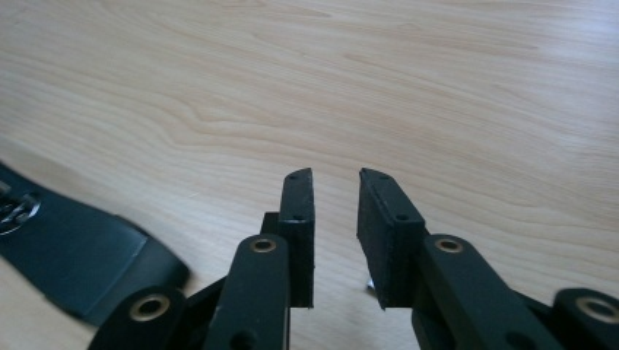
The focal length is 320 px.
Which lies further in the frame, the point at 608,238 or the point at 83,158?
the point at 83,158

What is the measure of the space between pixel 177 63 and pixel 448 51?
0.756 ft

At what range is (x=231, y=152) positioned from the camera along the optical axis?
214 millimetres

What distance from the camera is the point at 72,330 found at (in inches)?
6.15

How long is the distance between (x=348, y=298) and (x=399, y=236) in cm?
9.6

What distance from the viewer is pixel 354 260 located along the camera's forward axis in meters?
0.17

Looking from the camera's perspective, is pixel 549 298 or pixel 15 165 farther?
pixel 15 165

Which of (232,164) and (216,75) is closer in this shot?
(232,164)

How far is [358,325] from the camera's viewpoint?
0.484ft

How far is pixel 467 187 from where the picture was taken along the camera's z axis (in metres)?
0.18

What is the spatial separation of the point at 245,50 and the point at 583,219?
268 millimetres

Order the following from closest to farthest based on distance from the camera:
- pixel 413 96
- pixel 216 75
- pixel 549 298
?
pixel 549 298
pixel 413 96
pixel 216 75

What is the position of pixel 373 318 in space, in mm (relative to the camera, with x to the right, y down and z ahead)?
(30, 68, 149)

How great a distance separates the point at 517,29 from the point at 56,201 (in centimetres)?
36.3

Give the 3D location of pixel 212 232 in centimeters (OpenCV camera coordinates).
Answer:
(-5.5, 3.3, 18.1)

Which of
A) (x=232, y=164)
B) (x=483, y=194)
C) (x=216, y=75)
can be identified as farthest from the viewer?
(x=216, y=75)

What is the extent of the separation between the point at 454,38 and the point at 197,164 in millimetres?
232

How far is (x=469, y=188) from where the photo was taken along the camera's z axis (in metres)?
0.18

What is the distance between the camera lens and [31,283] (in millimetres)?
157

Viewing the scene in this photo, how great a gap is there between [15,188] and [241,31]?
0.21 metres

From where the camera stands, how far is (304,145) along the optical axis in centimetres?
21.3

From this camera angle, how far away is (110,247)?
16.4 cm

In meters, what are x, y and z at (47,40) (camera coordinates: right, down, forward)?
(-0.264, -0.136, 0.318)
